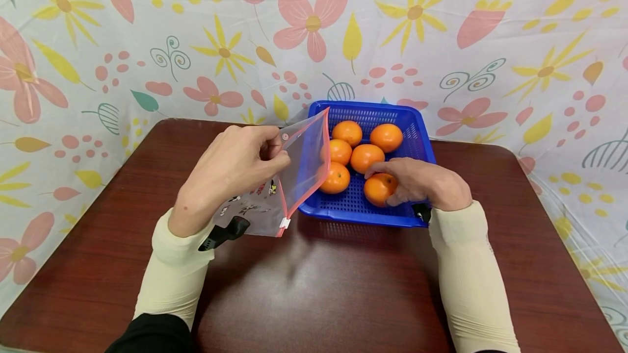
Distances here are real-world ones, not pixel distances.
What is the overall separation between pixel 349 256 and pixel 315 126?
0.924 feet

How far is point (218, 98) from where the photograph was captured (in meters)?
0.607

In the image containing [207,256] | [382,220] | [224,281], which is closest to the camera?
[207,256]

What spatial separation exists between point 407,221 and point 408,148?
0.238 meters

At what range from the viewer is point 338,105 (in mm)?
584

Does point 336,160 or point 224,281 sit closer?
point 224,281

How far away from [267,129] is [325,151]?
0.386 ft

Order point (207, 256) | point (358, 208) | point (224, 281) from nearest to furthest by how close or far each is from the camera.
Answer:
point (207, 256) → point (224, 281) → point (358, 208)

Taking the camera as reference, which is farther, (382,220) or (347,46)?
(347,46)

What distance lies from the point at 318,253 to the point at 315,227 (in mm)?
61

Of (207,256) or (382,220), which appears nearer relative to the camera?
(207,256)

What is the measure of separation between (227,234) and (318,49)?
0.421m

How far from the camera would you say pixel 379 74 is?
1.671 ft

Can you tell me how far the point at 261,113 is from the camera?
63.4 centimetres

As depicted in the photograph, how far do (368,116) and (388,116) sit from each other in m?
0.049

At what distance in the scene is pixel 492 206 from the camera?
0.512 meters

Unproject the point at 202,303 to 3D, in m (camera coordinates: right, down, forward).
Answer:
(-0.174, 0.239, 0.395)

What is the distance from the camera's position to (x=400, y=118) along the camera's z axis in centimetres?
58.3

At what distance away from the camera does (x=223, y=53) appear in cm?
48.6

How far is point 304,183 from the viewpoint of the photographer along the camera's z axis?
14.66 inches

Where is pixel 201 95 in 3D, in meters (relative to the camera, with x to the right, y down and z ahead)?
(-0.269, -0.234, 0.603)

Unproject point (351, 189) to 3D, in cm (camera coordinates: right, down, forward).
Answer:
(10.7, 3.2, 53.6)

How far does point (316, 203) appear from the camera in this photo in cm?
51.6
